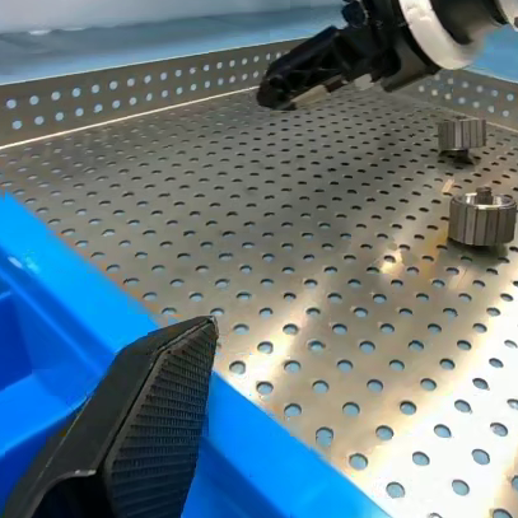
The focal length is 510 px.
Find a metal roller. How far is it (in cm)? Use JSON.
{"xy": [481, 215], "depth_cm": 29.1}
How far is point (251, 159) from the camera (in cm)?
38.2
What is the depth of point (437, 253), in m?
0.302
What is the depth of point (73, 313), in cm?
13.2
